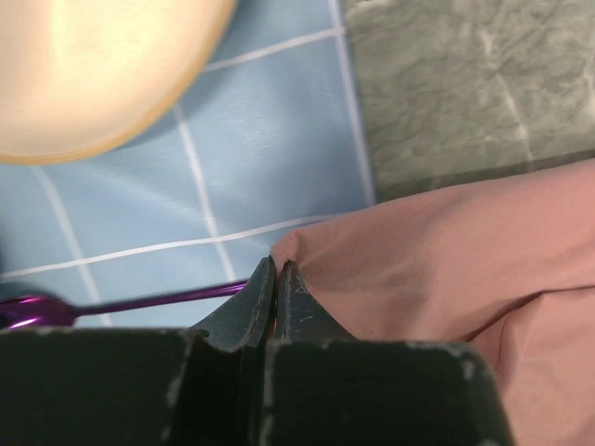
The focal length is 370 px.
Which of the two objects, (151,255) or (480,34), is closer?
(480,34)

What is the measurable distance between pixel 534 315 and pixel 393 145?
0.382 ft

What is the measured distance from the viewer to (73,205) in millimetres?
194

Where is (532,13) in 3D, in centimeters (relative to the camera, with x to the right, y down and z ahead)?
(10.1, -9.1, 15.5)

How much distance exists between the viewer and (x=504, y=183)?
0.171 meters

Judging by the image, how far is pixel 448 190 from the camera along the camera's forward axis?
0.171m

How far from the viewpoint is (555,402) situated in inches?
8.23

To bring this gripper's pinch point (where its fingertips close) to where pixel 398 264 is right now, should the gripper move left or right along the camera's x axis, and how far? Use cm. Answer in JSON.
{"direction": "right", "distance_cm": 5.6}

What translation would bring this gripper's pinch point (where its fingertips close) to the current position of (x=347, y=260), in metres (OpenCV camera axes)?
(0.031, 0.000, 0.029)

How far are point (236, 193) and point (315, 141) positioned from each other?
48mm

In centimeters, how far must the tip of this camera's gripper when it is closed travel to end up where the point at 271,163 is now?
5.7

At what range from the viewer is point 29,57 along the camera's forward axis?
156 millimetres

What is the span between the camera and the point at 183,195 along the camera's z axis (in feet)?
0.617

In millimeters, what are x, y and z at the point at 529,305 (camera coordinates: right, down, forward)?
(122, 42, 189)

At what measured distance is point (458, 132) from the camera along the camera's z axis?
0.172 m

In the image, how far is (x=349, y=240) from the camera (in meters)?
0.174

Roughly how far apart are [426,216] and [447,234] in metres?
0.014

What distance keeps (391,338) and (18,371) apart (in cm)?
18.4

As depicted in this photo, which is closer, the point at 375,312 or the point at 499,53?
the point at 499,53

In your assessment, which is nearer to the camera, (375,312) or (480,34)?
(480,34)

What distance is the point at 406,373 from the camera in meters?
0.031

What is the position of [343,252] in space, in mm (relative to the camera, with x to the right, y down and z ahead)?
(23, 13, 176)

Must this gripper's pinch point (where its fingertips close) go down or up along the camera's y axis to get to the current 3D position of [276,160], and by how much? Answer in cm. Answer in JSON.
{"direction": "up", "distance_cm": 5.0}

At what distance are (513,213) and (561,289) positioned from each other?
0.053 m

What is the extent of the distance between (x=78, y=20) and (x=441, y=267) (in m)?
0.201
